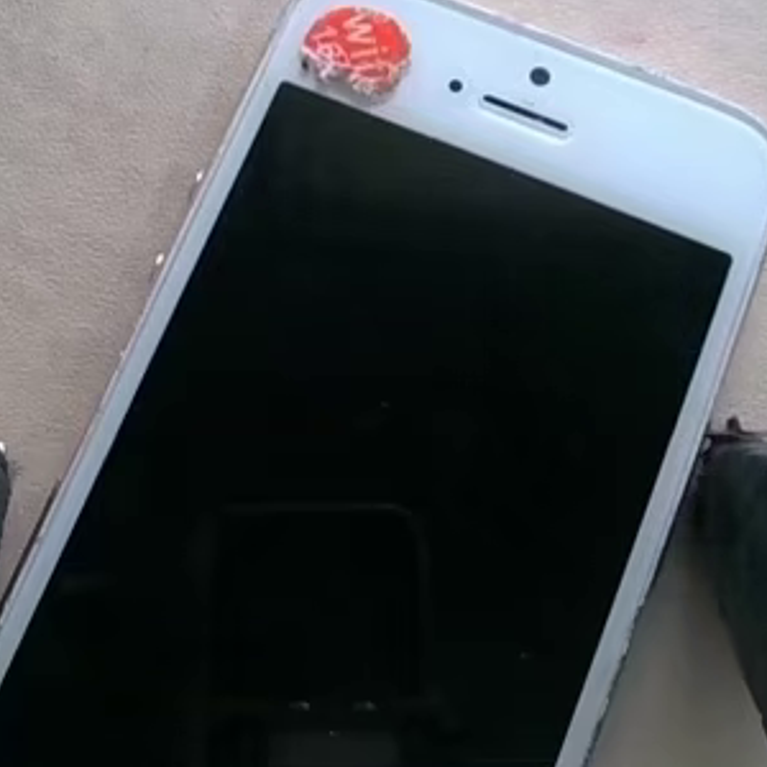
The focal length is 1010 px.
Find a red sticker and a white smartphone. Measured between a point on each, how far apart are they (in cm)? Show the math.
Red sticker: pixel (356, 47), depth ≈ 11.1 cm
White smartphone: pixel (323, 599), depth ≈ 9.8 cm
Difference in the image plane ≈ 5.8 cm
Depth difference = 11.1 − 9.8 = 1.3 cm
Total distance = √(difference in the image plane² + depth difference²) = √(5.8² + 1.3²) = 5.9 cm
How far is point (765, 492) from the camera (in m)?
0.084
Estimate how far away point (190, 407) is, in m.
0.103
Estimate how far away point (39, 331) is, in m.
0.108
